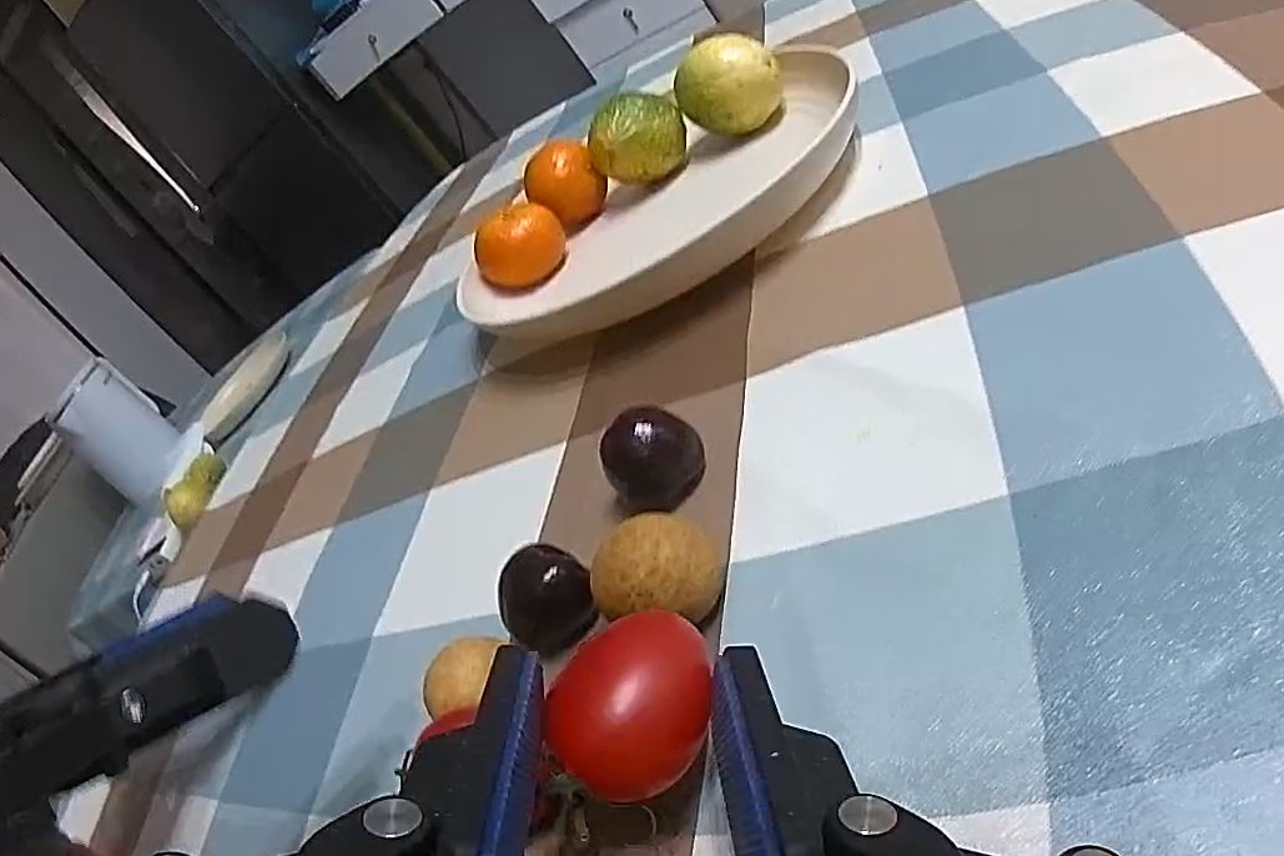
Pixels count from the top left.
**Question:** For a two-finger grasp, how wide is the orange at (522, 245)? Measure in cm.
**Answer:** Approx. 4.3 centimetres.

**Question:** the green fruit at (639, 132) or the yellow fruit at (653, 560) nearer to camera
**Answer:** The yellow fruit.

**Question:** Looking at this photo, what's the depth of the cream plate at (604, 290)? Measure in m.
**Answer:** Approx. 0.242 metres.

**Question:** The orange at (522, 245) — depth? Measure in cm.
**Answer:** Approx. 32.9 centimetres.

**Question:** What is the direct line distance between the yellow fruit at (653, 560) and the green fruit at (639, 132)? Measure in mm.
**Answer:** Approx. 236 millimetres.

